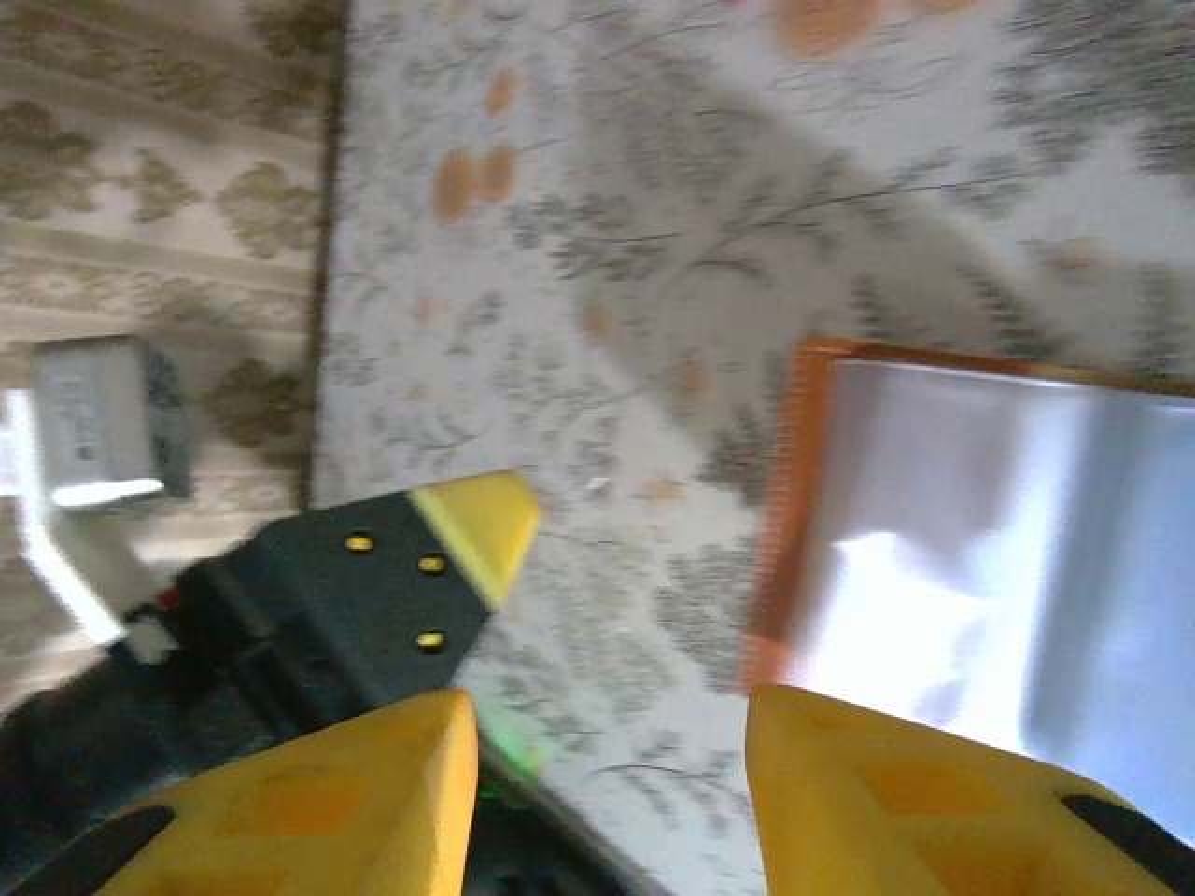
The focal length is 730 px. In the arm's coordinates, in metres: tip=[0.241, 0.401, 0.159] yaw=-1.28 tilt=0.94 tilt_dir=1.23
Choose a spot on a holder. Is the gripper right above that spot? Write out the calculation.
Holder: at (1009, 542)
Spot straight below the gripper: (1013, 600)
Error right in the image ~ -0.001 m
Error up in the image ~ 0.015 m
Image right, in the arm's axes = (cos(yaw), sin(yaw)) = (cos(-1.28), sin(-1.28)) = (0.287, -0.958)
Image up, in the arm's axes = (-sin(yaw), cos(yaw)) = (0.958, 0.287)
Move = error right * image right + error up * image up = -0.001 * (0.287, -0.958) + 0.015 * (0.958, 0.287) = (0.014, 0.005) m
Target = tip + move = (0.241, 0.401) + (0.014, 0.005) = (0.255, 0.406) m
Length of the move = sqrt(0.014**2 + 0.005**2) = 0.015 m
Lined up (within 0.02 m)? 0.015 < 0.02, so yes
